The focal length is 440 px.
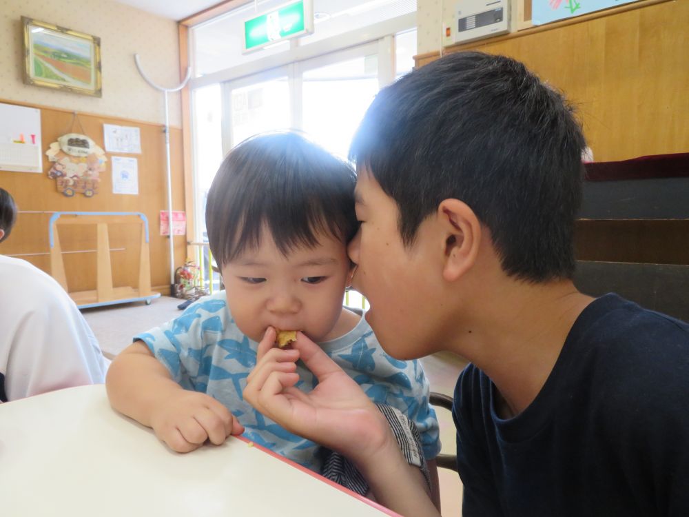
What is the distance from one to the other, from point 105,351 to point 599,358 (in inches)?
132

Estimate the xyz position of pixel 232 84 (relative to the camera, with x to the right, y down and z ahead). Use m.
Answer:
(-1.32, -2.04, 5.21)

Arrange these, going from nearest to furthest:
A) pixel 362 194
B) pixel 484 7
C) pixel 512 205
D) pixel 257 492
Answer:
1. pixel 257 492
2. pixel 512 205
3. pixel 362 194
4. pixel 484 7

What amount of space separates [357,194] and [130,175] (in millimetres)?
5141

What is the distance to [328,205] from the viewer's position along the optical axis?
0.79 m

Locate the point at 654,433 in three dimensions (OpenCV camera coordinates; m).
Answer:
(0.32, 0.18, 0.46)

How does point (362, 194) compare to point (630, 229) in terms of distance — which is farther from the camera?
point (630, 229)

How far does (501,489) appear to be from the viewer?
744 mm

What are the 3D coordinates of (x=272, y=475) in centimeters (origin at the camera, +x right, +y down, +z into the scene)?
(-8, 23, 47)

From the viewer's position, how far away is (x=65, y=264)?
15.4 ft

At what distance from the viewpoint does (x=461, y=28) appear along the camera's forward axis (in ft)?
9.12

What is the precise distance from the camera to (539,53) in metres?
2.53

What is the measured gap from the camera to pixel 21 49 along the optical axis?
4309mm

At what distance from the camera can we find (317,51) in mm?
4320

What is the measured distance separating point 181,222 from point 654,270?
208 inches

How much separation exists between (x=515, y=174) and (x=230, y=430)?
0.51 metres

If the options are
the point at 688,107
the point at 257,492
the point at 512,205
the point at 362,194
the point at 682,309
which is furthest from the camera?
the point at 688,107

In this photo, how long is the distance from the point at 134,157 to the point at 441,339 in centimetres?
534

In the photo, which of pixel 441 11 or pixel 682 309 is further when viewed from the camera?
pixel 441 11

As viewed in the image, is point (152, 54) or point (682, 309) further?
point (152, 54)

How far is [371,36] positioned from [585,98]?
7.10 ft

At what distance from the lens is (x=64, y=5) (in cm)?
456

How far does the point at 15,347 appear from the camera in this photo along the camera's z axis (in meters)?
0.98
